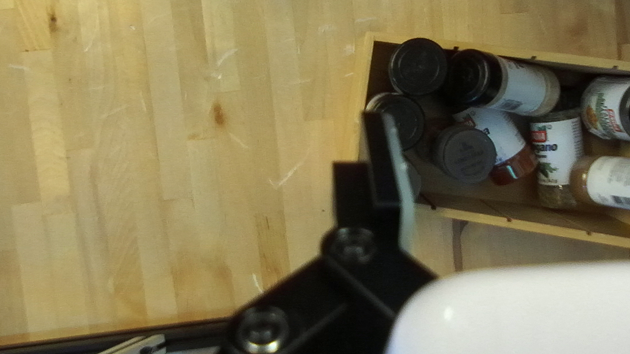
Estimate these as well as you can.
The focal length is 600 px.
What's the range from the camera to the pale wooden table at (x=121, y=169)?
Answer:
0.574 m.
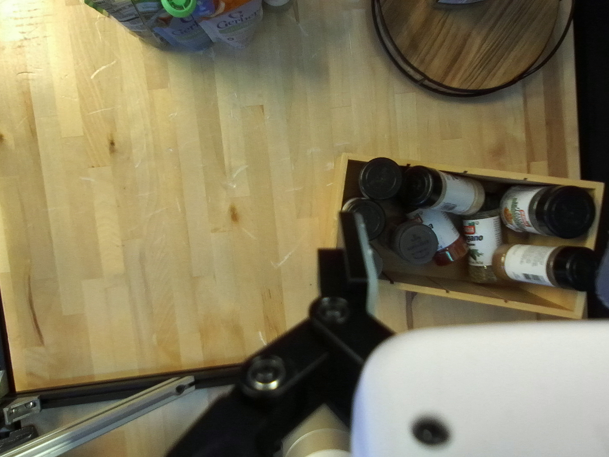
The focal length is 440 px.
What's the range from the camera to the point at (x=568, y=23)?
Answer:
0.545 m.
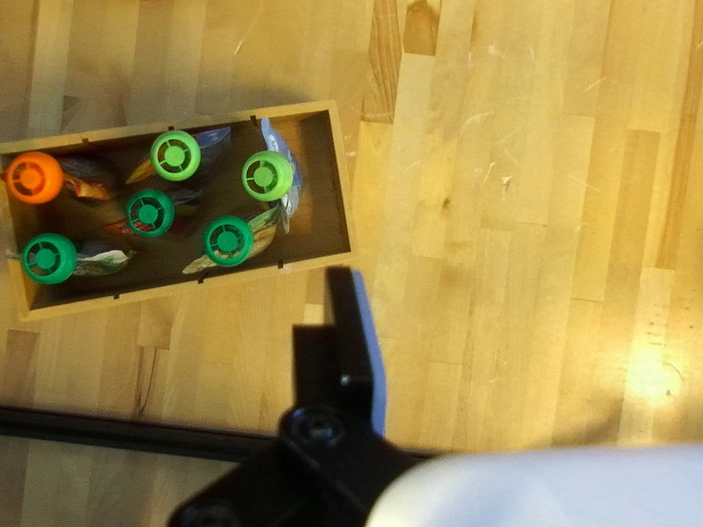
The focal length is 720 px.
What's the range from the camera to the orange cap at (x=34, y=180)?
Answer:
0.426 m.
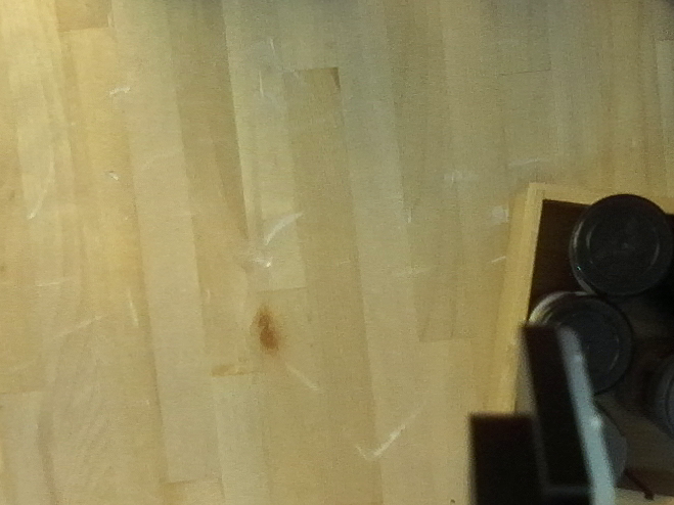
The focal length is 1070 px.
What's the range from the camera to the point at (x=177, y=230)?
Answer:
0.581 m.
